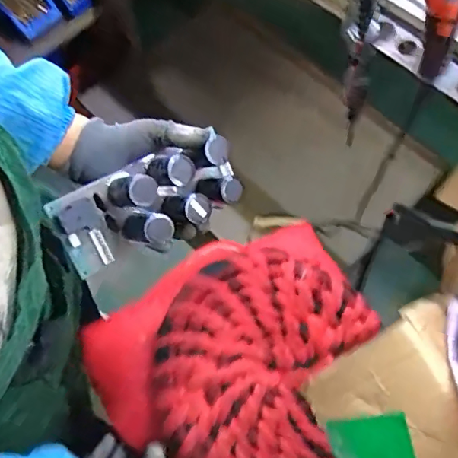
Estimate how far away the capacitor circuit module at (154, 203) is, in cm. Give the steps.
Edges: (64, 247), (232, 167)
True span: about 17.7 cm
Span in the image = sqrt((232 - 64)^2 + (247 - 167)^2) = 186 px
Focal length: about 490 px
Distance = focal length * true span / span in the image = 490 * 17.7 / 186 = 46.6 cm
